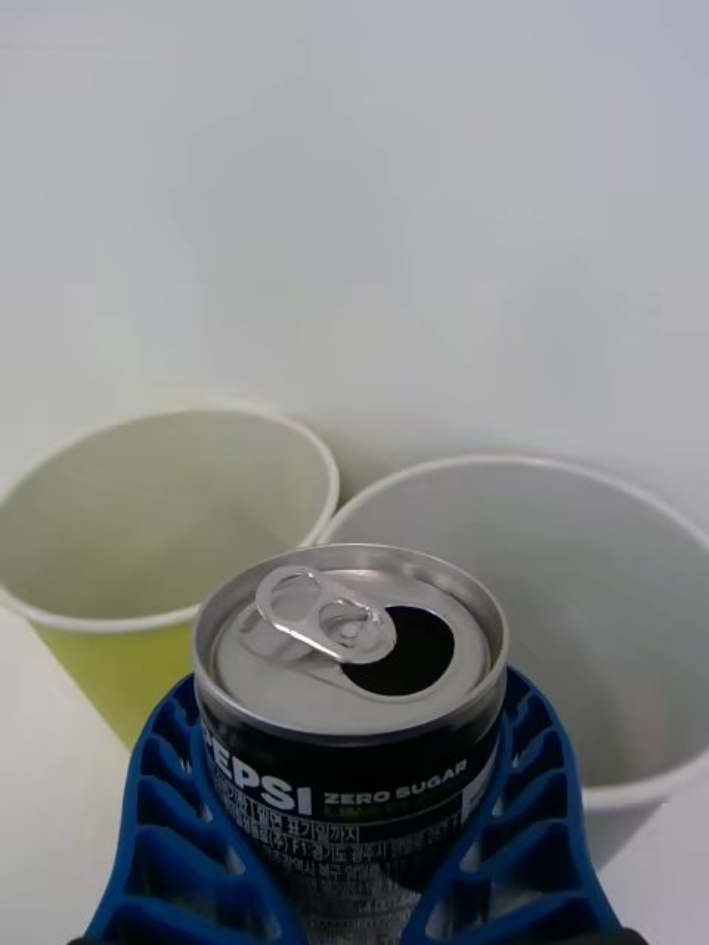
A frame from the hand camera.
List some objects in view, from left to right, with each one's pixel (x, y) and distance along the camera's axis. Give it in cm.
- green paper cup: [112, 545], 42.1 cm
- white paper cup: [601, 586], 34.4 cm

